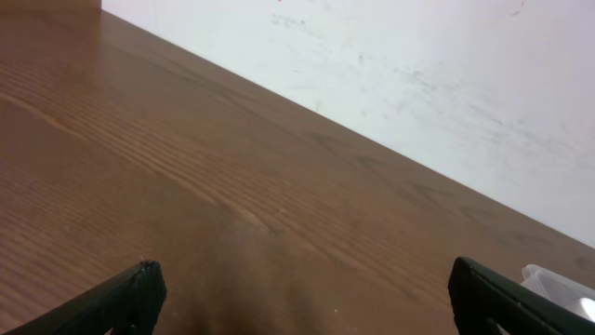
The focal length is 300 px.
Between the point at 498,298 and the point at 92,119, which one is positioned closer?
the point at 498,298

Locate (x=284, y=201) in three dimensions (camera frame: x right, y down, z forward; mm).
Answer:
(-20, 41, 372)

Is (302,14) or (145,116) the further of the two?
(302,14)

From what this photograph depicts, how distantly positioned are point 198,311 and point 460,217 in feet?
1.464

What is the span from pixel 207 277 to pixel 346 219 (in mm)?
194

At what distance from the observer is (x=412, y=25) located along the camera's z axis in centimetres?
50.2

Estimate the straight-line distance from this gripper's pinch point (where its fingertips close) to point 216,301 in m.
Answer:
0.182

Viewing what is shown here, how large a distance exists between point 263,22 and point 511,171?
553 millimetres

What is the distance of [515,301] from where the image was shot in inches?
2.63

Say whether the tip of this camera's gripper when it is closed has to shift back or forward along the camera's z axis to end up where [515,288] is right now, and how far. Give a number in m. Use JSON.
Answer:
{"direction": "back", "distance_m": 0.025}

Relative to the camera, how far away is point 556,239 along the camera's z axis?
1.920 ft

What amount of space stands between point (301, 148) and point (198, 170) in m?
0.182

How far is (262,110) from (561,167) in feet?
1.840

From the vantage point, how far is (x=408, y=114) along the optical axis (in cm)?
57.4

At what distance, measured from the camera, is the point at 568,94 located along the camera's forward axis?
49.5cm

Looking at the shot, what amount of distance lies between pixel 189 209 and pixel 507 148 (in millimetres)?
566

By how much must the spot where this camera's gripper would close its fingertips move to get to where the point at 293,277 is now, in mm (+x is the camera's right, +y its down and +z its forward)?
(-6, 72, 197)

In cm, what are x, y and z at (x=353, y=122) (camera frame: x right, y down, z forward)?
(10.7, -9.2, 60.8)

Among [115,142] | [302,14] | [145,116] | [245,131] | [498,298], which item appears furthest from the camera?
[302,14]

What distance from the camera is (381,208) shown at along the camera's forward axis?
17.30 inches

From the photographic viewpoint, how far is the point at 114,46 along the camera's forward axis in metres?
0.519

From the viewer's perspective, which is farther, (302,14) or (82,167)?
(302,14)

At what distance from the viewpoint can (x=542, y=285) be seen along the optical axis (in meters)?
0.262

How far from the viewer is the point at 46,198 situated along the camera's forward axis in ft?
0.850

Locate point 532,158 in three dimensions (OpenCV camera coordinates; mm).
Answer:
(433, -18, 558)

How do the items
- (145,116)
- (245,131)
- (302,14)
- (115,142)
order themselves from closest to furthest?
1. (115,142)
2. (145,116)
3. (245,131)
4. (302,14)

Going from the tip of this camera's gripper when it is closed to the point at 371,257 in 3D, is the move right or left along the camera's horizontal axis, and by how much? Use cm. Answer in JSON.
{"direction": "right", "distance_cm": 8.4}
